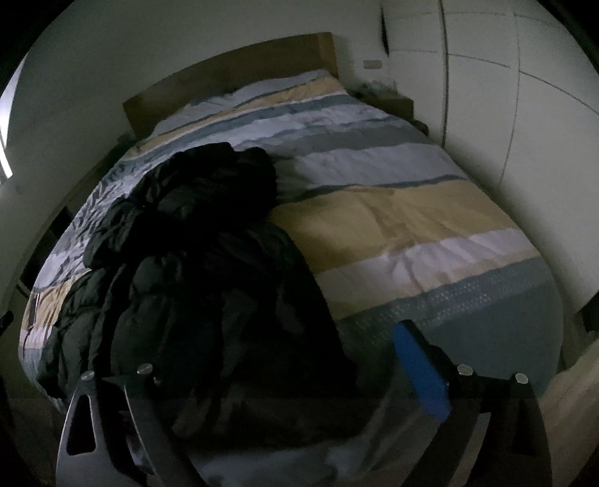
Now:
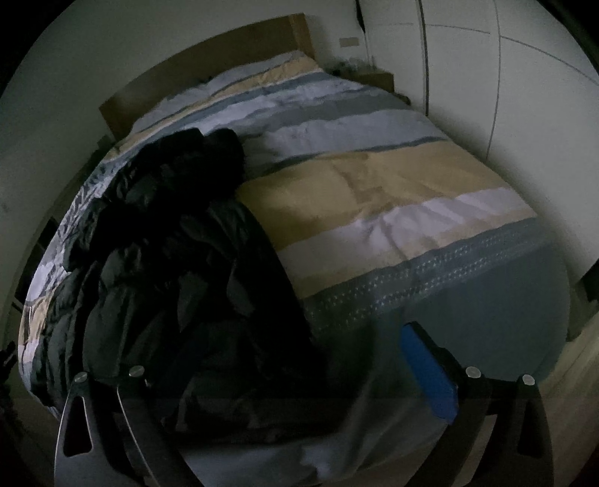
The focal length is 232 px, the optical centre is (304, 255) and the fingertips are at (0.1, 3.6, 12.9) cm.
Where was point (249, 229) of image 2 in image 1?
[293, 255]
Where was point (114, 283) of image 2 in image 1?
[150, 290]
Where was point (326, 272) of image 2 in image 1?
[356, 298]
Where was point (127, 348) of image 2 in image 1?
[168, 355]
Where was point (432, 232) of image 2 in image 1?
[446, 268]
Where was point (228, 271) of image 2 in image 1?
[273, 292]
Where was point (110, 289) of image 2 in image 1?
[145, 295]
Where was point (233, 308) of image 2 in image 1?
[281, 327]
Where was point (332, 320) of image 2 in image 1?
[360, 340]
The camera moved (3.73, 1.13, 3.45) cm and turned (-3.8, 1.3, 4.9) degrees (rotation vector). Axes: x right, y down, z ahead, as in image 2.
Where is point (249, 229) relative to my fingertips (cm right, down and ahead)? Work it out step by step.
Match in image 1: (293, 255)
Lens distortion: small
Corrected for the turn = (293, 255) rotated by (3.8, -1.3, -4.9) degrees = (287, 241)
Disparity in x = 287 - 249 = 38 px
Pixels from centre = 287 - 304 = -17 px
Depth = (focal length * move right - pixels from centre * move ahead) / disparity = (232 * 3.73 - (-17) * 3.45) / 38 = (865.36 - (-58.65)) / 38 = 924.01 / 38 = 24.3 cm
Right of the camera: about -5.9 cm
Down from the camera: about -2.8 cm
From the fingertips = (right, down, depth) - fingertips = (-5.9, -2.8, 24.3) - (0.1, 3.6, 12.9) = (-6.0, -6.4, 11.4) cm
Between the fingers? no
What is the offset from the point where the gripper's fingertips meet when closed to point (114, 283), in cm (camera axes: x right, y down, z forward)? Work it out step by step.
Match in image 1: (150, 290)
Lens distortion: too large to triangulate
Depth by eye: about 22.4 cm
Right of the camera: about -24.8 cm
Down from the camera: about 3.7 cm
From the fingertips = (right, down, depth) - fingertips = (-24.8, 3.7, 22.4) - (0.1, 3.6, 12.9) = (-24.9, 0.1, 9.5) cm
Between the fingers? no
